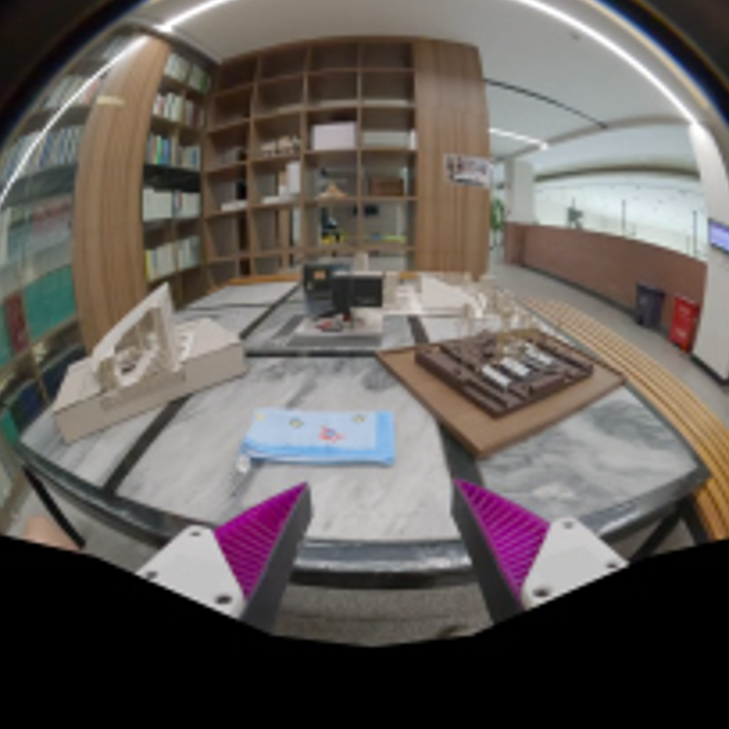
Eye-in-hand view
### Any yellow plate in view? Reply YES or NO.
NO

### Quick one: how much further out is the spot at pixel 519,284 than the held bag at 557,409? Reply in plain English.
I can't find the held bag in this picture.

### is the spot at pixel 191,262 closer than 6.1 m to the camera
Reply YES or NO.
YES

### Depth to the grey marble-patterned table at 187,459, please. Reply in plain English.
0.46 m or so.

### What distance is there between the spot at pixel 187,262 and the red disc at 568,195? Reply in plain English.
This image doesn't seem to have a red disc in it.

